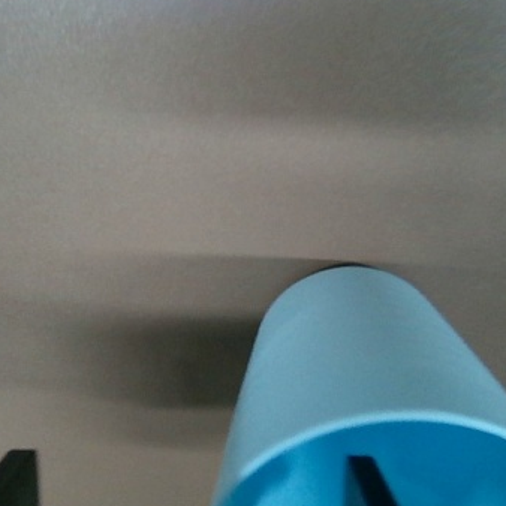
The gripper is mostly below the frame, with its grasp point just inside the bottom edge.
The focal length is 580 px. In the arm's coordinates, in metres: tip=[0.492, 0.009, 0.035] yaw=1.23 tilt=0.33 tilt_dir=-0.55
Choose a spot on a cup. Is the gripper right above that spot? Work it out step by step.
Cup: pixel (373, 354)
Going straight down, the gripper lands at: (206, 398)
Offset right in the picture ≈ 0.044 m
Offset up in the picture ≈ 0.055 m
Picture right, in the arm's axes = (cos(yaw), sin(yaw)) = (cos(1.23), sin(1.23)) = (0.334, 0.942)
Picture up, in the arm's axes = (-sin(yaw), cos(yaw)) = (-0.942, 0.334)
Move = offset right * picture right + offset up * picture up = 0.044 * (0.334, 0.942) + 0.055 * (-0.942, 0.334) = (-0.037, 0.060) m
Goal = tip + move = (0.492, 0.009) + (-0.037, 0.060) = (0.455, 0.069) m
Distance to move = sqrt((-0.037)^2 + 0.060^2) = 0.070 m
Lined up (within 0.02 m)? 0.070 >= 0.02, so no
